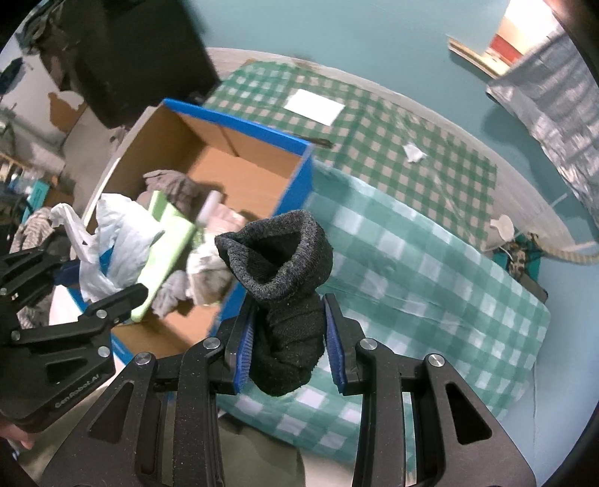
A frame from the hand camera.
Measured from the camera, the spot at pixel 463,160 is 24.4 in away.
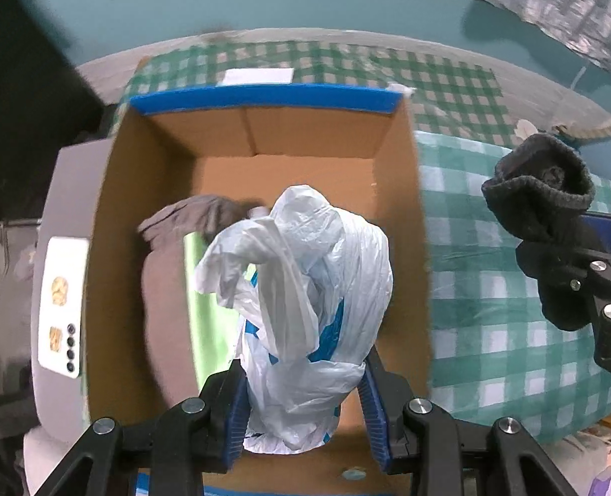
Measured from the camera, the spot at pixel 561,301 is 3.9 in away.
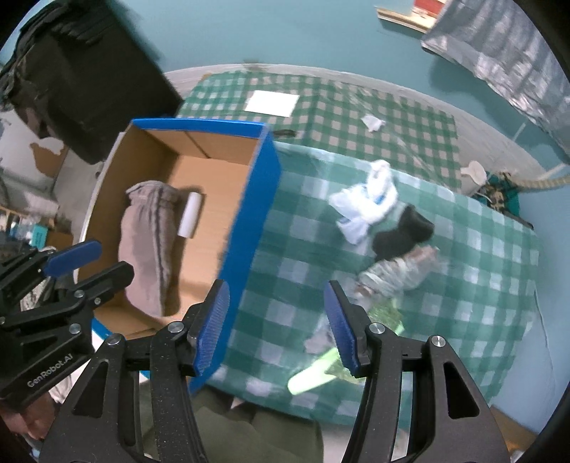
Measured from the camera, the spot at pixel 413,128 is 24.5 in away.
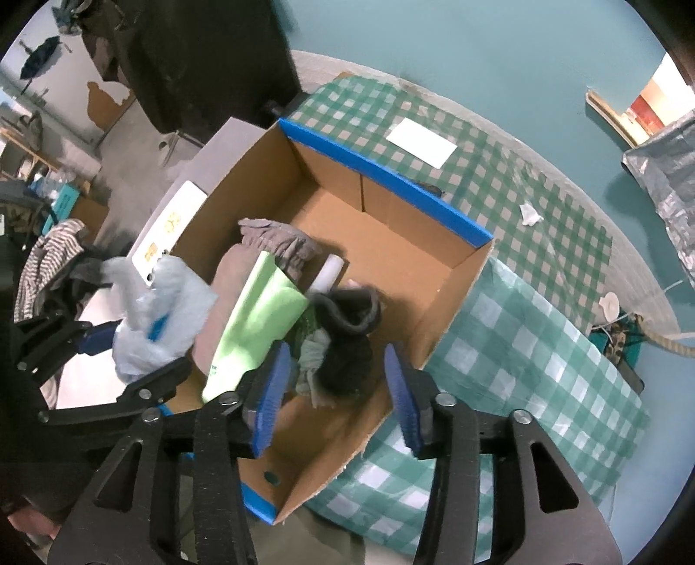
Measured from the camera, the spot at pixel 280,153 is 10.1 in away.
